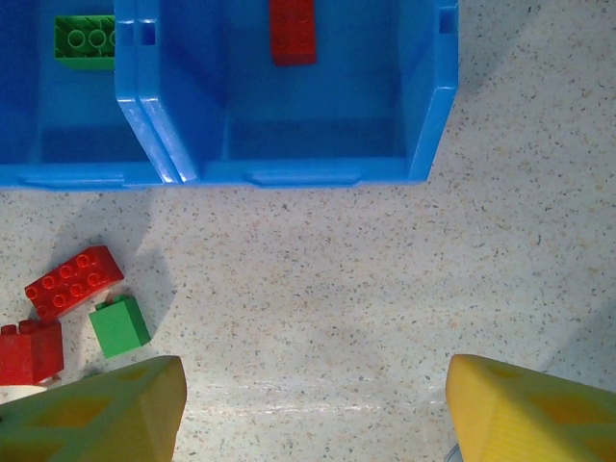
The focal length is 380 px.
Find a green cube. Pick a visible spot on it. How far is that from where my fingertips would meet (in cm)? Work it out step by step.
Where the fingertips would meet: pixel (315, 374), depth ≈ 9.3 cm
Green cube: pixel (120, 326), depth ≈ 28.5 cm
Ahead = object depth - fingertip depth = 28.5 - 9.3 = 19.2 cm
Right of the fingertips ≈ -14.5 cm
Down from the fingertips ≈ 3.5 cm
Distance = sqrt(ahead^2 + right^2 + down^2) = sqrt(19.2^2 + (-14.5)^2 + 3.5^2) = 24.3 cm
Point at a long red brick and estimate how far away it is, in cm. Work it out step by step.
Position in the image: (73, 281)
Opposite edges: (33, 306), (113, 259)
Apparent size = sqrt((113 - 33)^2 + (306 - 259)^2) = 93 px
Real size ≈ 6.7 cm
Depth = focal length * real size / apparent size = 380 * 6.7 / 93 = 27.4 cm
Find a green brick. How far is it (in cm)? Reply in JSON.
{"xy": [85, 39], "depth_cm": 27.3}
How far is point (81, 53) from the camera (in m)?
0.279
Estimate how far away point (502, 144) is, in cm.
27.9
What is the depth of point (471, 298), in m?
0.283
